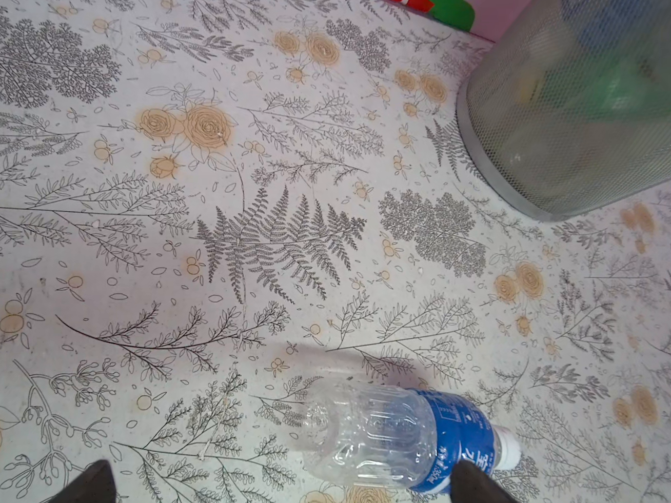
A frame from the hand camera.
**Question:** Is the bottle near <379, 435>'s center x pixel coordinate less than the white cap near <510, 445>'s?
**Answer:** Yes.

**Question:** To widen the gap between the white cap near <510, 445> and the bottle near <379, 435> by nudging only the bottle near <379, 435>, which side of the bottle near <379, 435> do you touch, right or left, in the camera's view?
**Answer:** Right.

